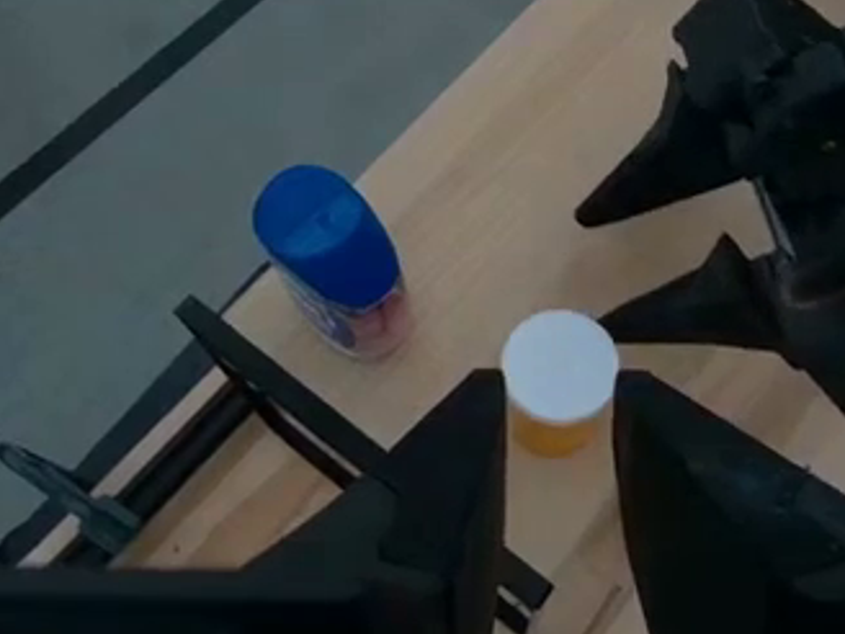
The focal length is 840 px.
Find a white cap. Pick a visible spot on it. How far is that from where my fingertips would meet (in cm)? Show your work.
Where the fingertips would meet: at (572, 417), depth: about 11.0 cm
White cap: at (560, 362), depth: about 31.8 cm
Ahead = object depth - fingertip depth = 31.8 - 11.0 = 20.8 cm
Right of the fingertips: about 1.5 cm
Down from the fingertips: about 1.6 cm
Straight-line distance = sqrt(ahead^2 + right^2 + down^2) = sqrt(20.8^2 + 1.5^2 + 1.6^2) = 20.9 cm
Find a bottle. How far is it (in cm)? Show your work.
Position in the image: (320, 233)
Opposite edges: (290, 288), (386, 232)
Size in pixels = sqrt((386 - 290)^2 + (288 - 232)^2) = 111 px
Physical size: about 4.4 cm
Depth = focal length * physical size / size in pixels = 840 * 4.4 / 111 = 33.3 cm
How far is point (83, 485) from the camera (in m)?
0.49
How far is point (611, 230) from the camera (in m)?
0.42
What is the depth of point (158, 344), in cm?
146.1
